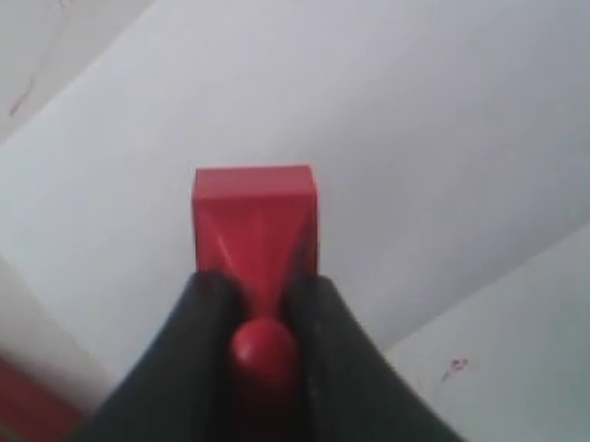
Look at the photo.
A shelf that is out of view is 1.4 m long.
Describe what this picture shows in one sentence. A dark gripper holds a red object with a rectangular end above a white sheet lying on a pale surface with small red marks.
What depth does the camera see the point at x=254, y=224 at in cm? Answer in JSON. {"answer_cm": 11.3}
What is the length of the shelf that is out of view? 1.4 m
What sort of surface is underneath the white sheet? A pale, whitish flat surface
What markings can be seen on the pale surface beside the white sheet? There are small reddish marks on it.
How far off is the white paper at x=382, y=76 from whoever took this picture in cm? Answer in JSON. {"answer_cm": 17.1}
